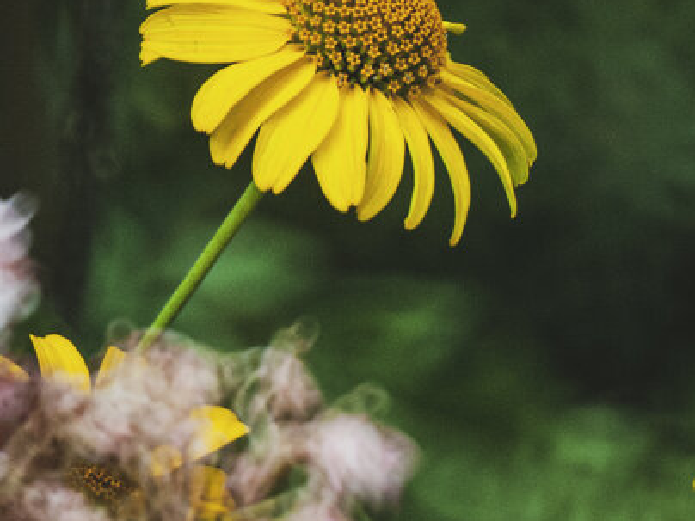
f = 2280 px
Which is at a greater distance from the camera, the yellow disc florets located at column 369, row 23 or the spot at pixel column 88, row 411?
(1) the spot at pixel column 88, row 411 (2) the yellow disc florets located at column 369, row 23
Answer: (2)
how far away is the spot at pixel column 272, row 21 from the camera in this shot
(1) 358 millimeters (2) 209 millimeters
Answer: (1)
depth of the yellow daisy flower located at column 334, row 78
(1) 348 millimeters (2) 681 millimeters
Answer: (1)
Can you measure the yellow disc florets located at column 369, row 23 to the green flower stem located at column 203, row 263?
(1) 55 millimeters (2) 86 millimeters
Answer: (1)
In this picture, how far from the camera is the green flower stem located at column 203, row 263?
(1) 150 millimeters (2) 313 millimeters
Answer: (2)
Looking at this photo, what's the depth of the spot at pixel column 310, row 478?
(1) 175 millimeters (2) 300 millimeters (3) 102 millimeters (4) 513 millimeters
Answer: (2)
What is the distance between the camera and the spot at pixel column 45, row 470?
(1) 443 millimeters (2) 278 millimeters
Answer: (2)
